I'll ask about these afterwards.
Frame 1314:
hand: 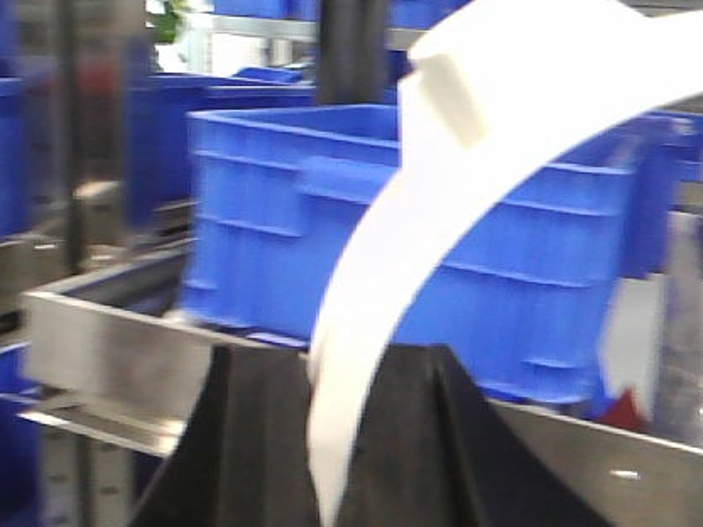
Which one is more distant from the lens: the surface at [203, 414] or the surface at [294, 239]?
the surface at [294, 239]

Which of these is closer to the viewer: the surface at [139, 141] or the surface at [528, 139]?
the surface at [528, 139]

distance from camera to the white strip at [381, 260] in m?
0.107 m

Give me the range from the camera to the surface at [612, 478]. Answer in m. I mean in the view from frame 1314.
0.552 m

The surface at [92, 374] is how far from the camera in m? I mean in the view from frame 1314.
0.678 m

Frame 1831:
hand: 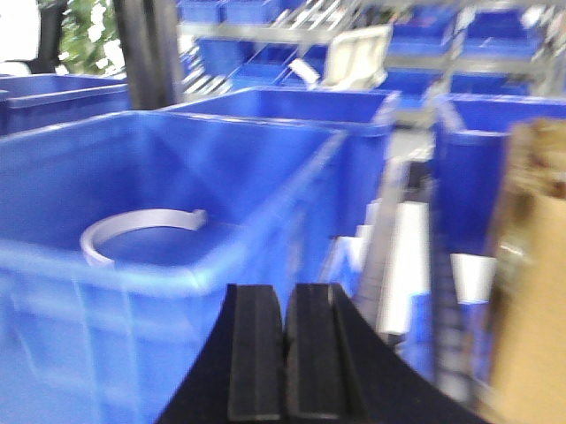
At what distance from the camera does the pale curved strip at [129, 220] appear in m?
0.605 m

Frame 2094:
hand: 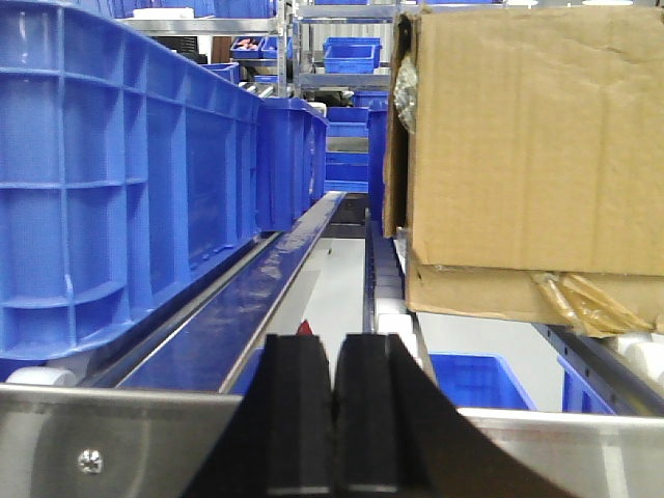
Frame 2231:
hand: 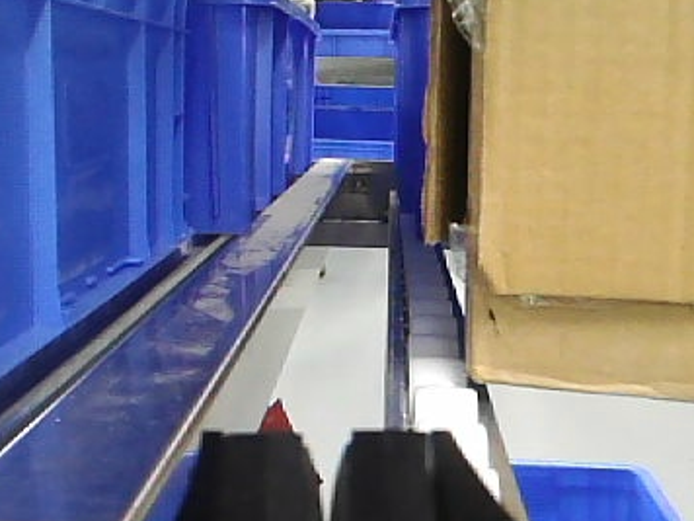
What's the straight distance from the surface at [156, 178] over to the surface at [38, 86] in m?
0.201 m

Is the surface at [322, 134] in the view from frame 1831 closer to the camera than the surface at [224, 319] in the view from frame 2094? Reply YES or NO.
NO

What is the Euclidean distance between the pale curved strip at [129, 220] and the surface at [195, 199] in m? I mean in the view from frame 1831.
0.105 m

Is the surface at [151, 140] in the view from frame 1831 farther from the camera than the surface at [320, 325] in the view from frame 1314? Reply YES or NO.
YES

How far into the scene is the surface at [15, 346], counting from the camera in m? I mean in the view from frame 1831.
0.258 m

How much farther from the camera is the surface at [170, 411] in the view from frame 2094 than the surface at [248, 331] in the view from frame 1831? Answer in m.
0.093 m

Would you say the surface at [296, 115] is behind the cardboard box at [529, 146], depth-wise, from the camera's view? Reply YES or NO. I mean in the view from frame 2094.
YES

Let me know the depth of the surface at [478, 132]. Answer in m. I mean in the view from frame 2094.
0.306 m

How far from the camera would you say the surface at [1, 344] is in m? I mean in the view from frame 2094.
0.239 m

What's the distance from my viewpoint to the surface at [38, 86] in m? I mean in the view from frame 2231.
0.342 m

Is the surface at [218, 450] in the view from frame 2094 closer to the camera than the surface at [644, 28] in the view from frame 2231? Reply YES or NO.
YES

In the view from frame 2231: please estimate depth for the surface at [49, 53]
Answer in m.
0.347 m

